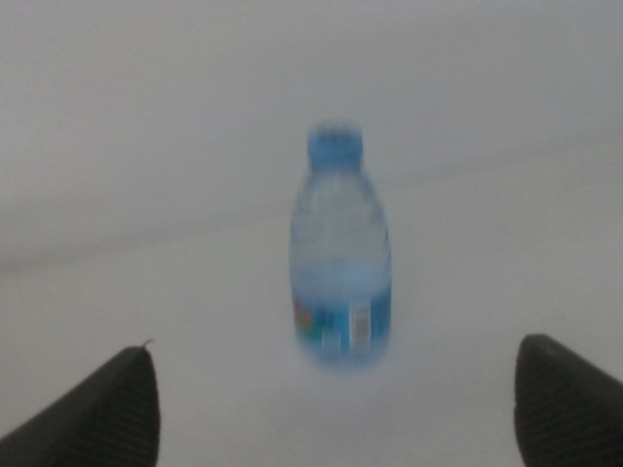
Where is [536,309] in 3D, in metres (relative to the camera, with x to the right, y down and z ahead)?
(0.175, 0.059, 0.457)

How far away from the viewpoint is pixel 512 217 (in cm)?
58.9

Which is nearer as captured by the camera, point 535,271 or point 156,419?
point 156,419

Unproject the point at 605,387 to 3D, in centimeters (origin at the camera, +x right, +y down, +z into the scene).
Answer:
(4.6, 2.4, 9.2)

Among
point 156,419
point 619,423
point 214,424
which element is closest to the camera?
point 619,423

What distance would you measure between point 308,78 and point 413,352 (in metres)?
0.281

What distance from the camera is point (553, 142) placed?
0.710 m

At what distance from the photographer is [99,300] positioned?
0.492 m

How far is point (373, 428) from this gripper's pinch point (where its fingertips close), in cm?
25.2

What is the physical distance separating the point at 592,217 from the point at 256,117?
13.48 inches

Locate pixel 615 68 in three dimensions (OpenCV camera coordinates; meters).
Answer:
(0.358, -0.195, 0.693)

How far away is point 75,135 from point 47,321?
15.6cm

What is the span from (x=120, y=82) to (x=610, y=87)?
0.560 metres

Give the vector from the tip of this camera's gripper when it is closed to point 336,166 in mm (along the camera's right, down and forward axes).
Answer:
(9, -68, 201)

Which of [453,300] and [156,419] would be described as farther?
[453,300]

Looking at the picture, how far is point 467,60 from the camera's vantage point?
24.16 inches

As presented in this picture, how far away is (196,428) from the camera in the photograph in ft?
1.186

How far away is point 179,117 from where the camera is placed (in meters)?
0.528

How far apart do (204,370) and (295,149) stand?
25.8 cm

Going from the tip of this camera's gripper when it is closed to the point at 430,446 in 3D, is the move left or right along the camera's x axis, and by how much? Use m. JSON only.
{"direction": "right", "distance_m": 0.063}

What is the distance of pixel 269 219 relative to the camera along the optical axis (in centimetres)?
60.4

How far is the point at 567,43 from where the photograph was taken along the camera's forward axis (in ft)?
2.139

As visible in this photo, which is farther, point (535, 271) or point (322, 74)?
point (322, 74)

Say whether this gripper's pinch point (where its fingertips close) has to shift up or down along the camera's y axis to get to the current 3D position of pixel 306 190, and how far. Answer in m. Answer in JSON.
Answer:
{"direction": "up", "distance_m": 0.056}

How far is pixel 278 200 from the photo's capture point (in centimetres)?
60.4

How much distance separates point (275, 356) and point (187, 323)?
3.24 inches

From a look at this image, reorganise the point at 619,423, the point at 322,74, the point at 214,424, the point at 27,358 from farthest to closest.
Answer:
the point at 322,74 → the point at 27,358 → the point at 214,424 → the point at 619,423
